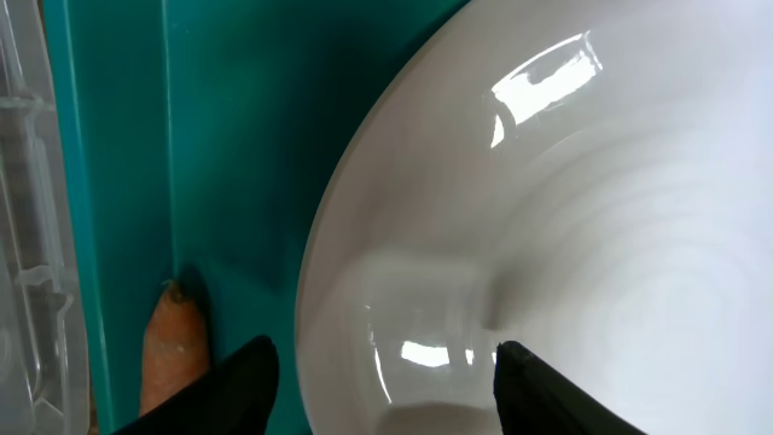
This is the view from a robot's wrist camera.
Distance of the teal tray seen at (219,92) from the gripper fingertips in millimetres? No need to be exact. 76 millimetres
Distance of the carrot seen at (175,351) from the gripper fingertips in millimetres? No need to be exact. 55 millimetres
